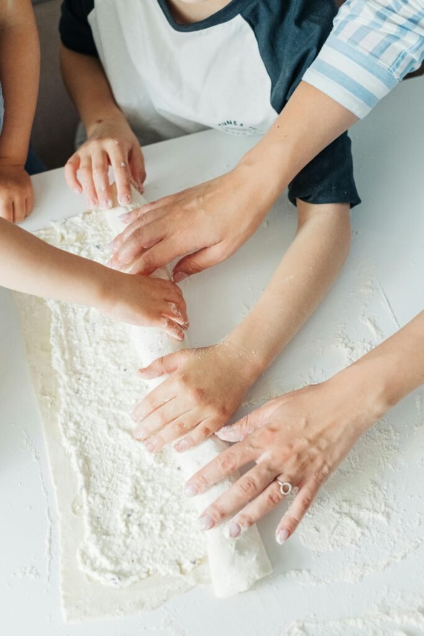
Prompt: From this vantage point, how far off is the floured dough located at 104,456? Tell me briefly.
Response: 919 mm, roughly.

Prompt: Is the spot at pixel 308,528 set back farther from the camera than the spot at pixel 54,228? Write 1 for yes and 0 for no.
Response: 0

Prompt: i need the depth for the rolled dough log
Tell me briefly.
Response: About 852 mm from the camera.

